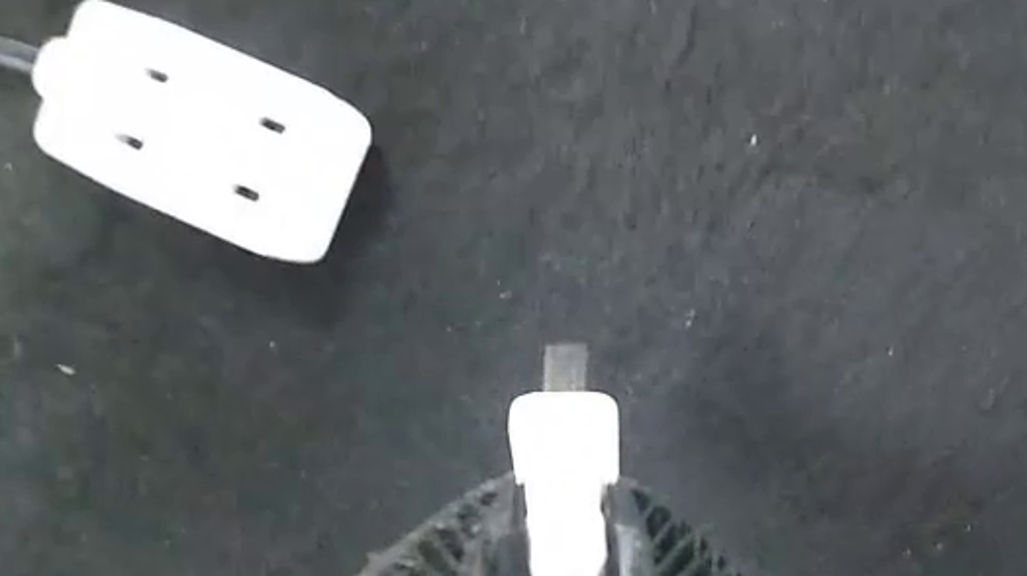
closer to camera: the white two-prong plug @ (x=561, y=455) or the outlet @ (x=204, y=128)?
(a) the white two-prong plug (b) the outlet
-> a
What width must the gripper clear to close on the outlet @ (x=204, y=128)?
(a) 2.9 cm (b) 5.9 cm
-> a
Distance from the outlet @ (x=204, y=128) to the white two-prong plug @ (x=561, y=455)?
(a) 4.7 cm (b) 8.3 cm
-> b
